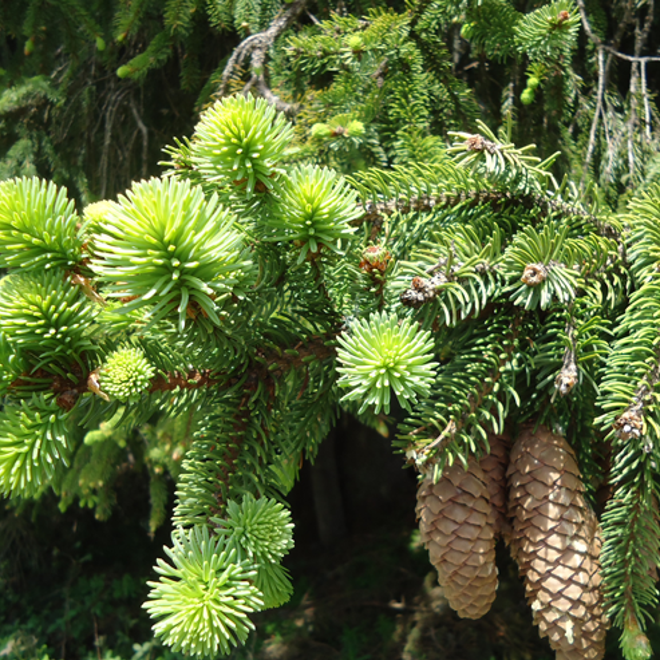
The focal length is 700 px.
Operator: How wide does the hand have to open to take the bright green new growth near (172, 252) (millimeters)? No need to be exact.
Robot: 57 mm
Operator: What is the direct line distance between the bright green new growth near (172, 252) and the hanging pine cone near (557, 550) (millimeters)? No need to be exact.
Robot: 223 mm
